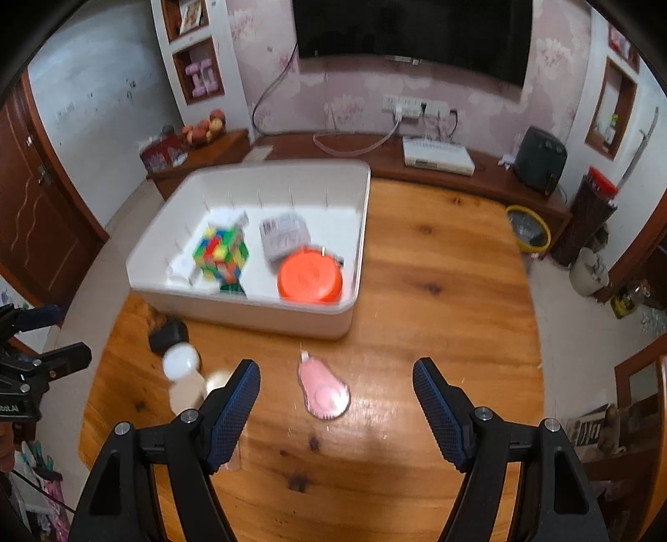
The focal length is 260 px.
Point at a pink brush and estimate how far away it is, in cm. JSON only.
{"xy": [323, 390], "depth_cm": 24.3}
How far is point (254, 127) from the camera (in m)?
1.183
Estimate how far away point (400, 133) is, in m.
1.126
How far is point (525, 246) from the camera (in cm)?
82.7
